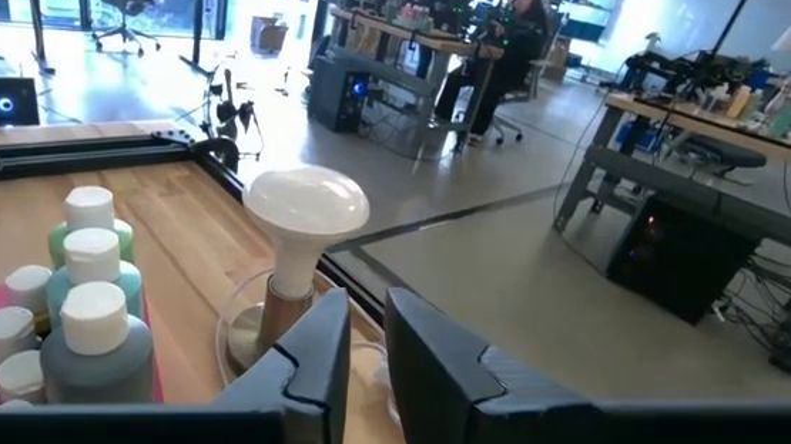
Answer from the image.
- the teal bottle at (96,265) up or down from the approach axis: down
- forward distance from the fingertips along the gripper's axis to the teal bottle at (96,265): 4.7 in
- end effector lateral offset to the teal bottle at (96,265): left by 5.2 in
